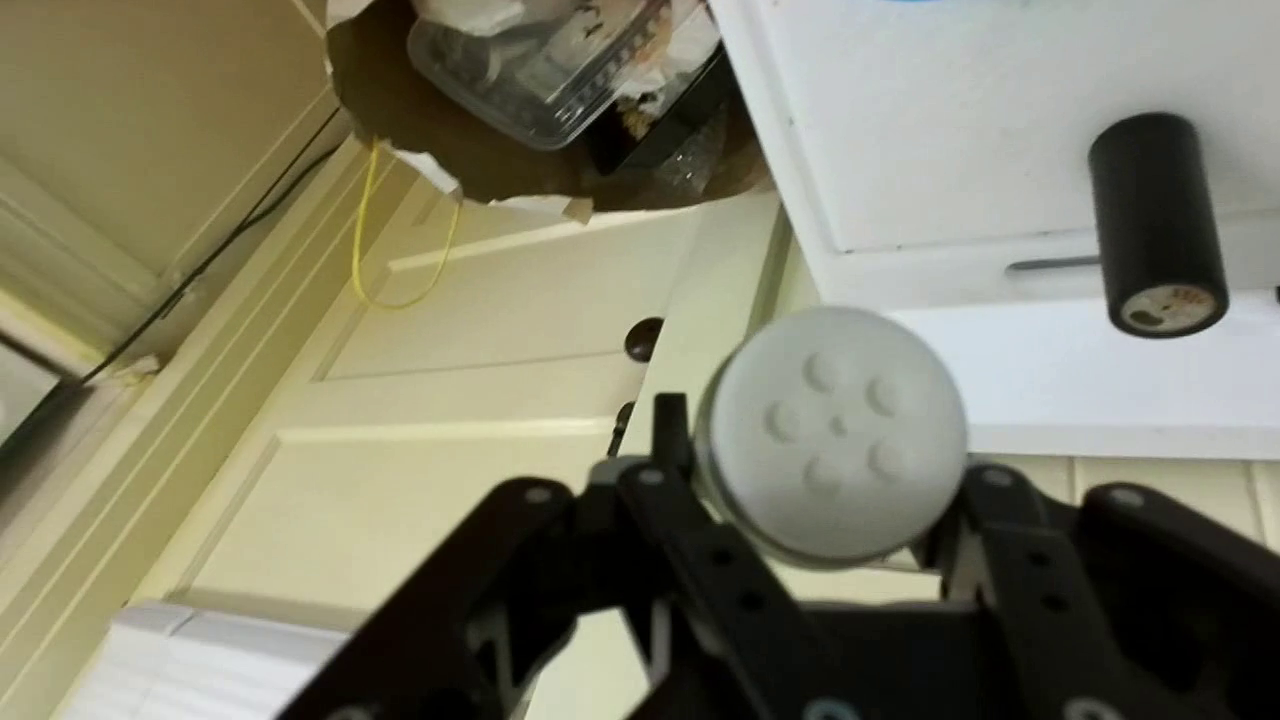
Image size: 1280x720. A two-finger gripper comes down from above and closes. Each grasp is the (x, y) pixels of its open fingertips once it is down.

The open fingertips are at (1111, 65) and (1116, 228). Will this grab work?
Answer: No

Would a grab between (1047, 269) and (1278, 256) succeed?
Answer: Yes

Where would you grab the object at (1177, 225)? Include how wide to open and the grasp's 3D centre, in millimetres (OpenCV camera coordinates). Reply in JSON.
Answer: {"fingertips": [[1069, 263], [1256, 235]], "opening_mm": 61, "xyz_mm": [203, -44, 291]}

